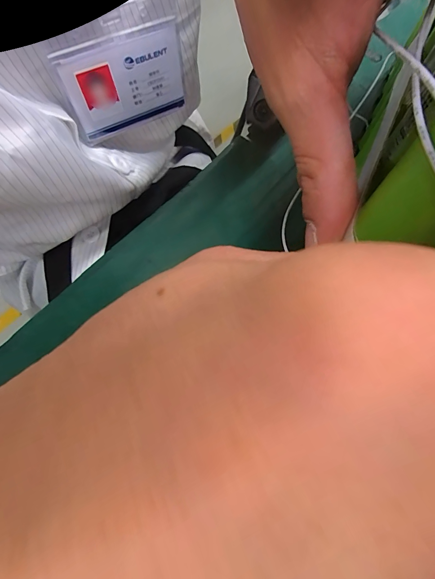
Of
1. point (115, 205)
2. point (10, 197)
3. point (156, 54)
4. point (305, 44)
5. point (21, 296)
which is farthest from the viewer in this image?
point (21, 296)

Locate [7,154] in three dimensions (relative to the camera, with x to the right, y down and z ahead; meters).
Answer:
(-0.123, -0.079, 0.177)

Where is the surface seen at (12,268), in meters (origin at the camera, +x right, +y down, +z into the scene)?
(-0.239, -0.025, 0.352)

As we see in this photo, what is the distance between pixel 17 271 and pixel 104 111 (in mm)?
220

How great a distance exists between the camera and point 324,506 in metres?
0.048

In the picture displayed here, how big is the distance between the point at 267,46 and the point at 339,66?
2.4 cm

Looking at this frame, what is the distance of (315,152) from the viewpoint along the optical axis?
9.4 centimetres

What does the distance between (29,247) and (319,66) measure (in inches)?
11.11

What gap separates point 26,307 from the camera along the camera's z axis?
0.384 metres

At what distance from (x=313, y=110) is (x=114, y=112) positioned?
0.218 metres

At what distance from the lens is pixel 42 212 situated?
9.27 inches

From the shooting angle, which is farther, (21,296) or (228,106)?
(228,106)

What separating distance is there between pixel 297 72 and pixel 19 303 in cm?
41.2

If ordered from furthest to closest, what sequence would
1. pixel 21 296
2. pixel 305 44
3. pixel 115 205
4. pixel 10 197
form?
pixel 21 296
pixel 115 205
pixel 10 197
pixel 305 44

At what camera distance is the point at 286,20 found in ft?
0.268

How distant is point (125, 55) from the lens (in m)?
0.222

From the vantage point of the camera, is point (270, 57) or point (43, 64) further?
point (43, 64)

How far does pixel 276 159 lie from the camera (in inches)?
8.29

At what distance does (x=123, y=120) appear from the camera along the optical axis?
25.9cm

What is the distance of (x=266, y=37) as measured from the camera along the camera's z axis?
0.090 meters

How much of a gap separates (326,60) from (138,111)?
22.3 centimetres

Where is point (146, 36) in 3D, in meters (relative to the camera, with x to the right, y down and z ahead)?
(-0.052, -0.186, 0.220)

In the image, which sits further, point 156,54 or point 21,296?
point 21,296
